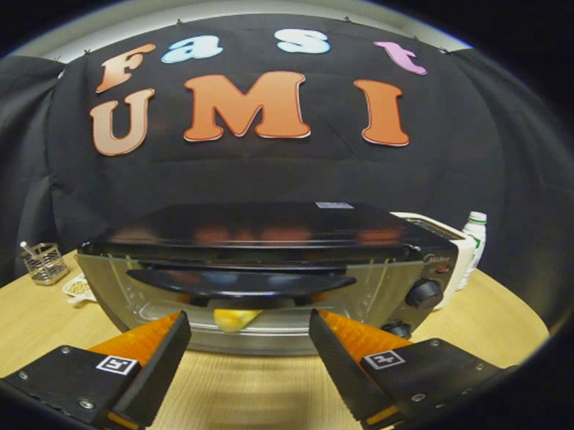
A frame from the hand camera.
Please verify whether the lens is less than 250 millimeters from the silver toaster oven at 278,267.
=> yep
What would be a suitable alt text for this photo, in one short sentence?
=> A two-fingered gripper faces a toaster oven on a wooden table, with colorful letters on a black curtain behind it.
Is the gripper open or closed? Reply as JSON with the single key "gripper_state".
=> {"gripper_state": "open"}
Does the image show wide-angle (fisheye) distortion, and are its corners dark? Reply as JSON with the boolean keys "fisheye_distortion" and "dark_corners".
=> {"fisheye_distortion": true, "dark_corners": true}
